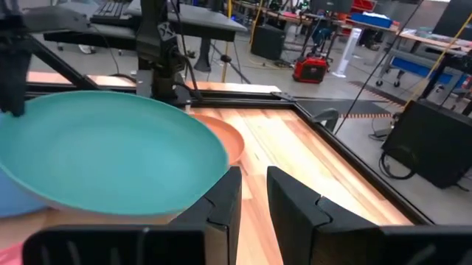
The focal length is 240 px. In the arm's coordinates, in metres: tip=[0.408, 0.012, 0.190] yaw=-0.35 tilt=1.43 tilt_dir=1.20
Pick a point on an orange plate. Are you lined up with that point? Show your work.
Orange plate: at (228, 135)
Spot straight below the gripper: below the picture
Error right in the picture ≈ 0.007 m
Error up in the picture ≈ 0.365 m
Picture right, in the arm's axes = (cos(yaw), sin(yaw)) = (cos(-0.35), sin(-0.35)) = (0.939, -0.343)
Picture up, in the arm's axes = (-sin(yaw), cos(yaw)) = (0.343, 0.939)
Move = error right × picture right + error up × picture up = 0.007 × (0.939, -0.343) + 0.365 × (0.343, 0.939) = (0.132, 0.340) m
Target = tip + move = (0.408, 0.012) + (0.132, 0.340) = (0.540, 0.352) m
Distance to move = √(0.132² + 0.340²) = 0.365 m
Lined up (within 0.02 m)? 0.365 ≥ 0.02, so no
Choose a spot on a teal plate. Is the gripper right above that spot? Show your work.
Teal plate: at (107, 151)
Spot straight below the gripper: below the picture
Error right in the picture ≈ -0.149 m
Error up in the picture ≈ 0.158 m
Picture right, in the arm's axes = (cos(yaw), sin(yaw)) = (cos(-0.35), sin(-0.35)) = (0.939, -0.343)
Picture up, in the arm's axes = (-sin(yaw), cos(yaw)) = (0.343, 0.939)
Move = error right × picture right + error up × picture up = -0.149 × (0.939, -0.343) + 0.158 × (0.343, 0.939) = (-0.086, 0.199) m
Target = tip + move = (0.408, 0.012) + (-0.086, 0.199) = (0.322, 0.211) m
Distance to move = √((-0.086)² + 0.199²) = 0.217 m
Lined up (within 0.02 m)? 0.217 ≥ 0.02, so no
